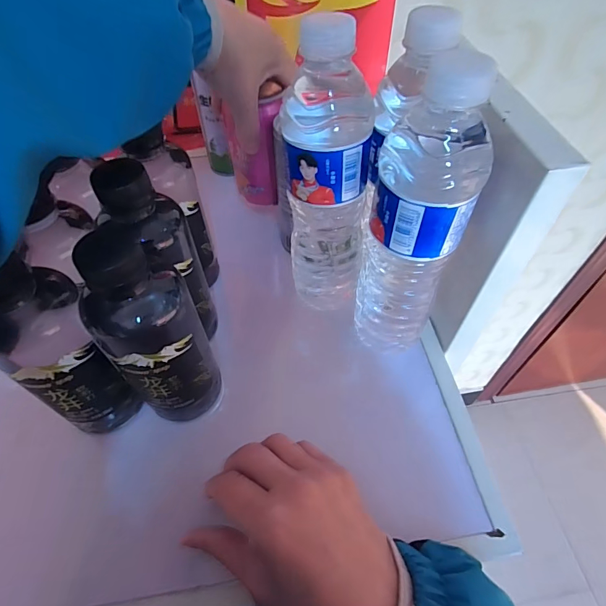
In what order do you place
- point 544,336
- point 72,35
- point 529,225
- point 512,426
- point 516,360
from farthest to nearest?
point 512,426
point 516,360
point 544,336
point 529,225
point 72,35

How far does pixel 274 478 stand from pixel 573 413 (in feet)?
5.650

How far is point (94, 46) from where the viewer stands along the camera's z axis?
6.85 inches

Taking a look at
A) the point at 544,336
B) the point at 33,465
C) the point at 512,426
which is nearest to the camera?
the point at 33,465

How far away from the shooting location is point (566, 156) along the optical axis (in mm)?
207

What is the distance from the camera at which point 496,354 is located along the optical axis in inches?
50.01

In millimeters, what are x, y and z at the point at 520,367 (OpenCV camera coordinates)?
(747, 219, 1383)

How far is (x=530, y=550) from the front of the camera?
1.309 metres

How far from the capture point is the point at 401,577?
217 mm

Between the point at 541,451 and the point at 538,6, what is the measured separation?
1383 mm

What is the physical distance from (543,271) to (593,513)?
892mm

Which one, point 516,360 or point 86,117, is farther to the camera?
point 516,360

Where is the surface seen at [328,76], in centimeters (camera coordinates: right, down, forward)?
(1.5, -13.5, 24.0)

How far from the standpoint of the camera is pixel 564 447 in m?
1.414

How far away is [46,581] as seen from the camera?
0.872 ft

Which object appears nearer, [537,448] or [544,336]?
[544,336]

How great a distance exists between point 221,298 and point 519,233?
40.9 cm

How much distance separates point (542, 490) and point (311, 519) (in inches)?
57.80

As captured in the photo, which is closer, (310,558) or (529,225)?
(310,558)

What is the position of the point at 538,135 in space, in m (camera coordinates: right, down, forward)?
(0.127, -0.091, 0.218)

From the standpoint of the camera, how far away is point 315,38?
0.735 feet

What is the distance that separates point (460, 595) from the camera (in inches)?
8.54

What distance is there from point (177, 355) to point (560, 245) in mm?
920
